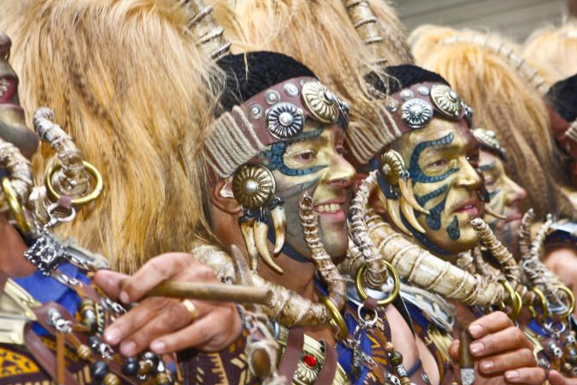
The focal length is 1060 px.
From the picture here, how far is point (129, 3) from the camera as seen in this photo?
92.7 inches

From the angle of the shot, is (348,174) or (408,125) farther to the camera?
(408,125)

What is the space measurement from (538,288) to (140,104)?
4.80 feet

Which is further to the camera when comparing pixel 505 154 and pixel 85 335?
pixel 505 154

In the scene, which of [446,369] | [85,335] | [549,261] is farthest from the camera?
[549,261]

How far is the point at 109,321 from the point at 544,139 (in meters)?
2.60

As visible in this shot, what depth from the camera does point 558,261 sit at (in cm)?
368

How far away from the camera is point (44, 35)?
2276mm

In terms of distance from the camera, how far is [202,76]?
2.36 meters

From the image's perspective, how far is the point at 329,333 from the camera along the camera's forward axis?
2.35m

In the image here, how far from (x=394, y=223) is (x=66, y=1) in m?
1.10

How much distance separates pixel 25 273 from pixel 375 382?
0.86 meters

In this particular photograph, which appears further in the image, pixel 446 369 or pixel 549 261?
pixel 549 261

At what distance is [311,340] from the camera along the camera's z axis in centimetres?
225

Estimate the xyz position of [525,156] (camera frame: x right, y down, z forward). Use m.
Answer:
(0.88, -0.13, 3.93)

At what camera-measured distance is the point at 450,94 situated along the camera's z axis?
2974mm

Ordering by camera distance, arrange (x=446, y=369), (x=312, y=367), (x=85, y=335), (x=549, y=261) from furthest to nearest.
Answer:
(x=549, y=261), (x=446, y=369), (x=312, y=367), (x=85, y=335)

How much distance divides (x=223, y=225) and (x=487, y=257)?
110cm

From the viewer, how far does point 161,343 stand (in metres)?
1.72

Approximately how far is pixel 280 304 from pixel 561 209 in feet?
6.54

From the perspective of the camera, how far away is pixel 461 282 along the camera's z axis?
278 centimetres

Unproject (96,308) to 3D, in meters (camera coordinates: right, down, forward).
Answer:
(-0.32, 0.19, 1.80)

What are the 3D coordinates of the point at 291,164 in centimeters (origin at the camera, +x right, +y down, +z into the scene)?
(1, -6, 233)
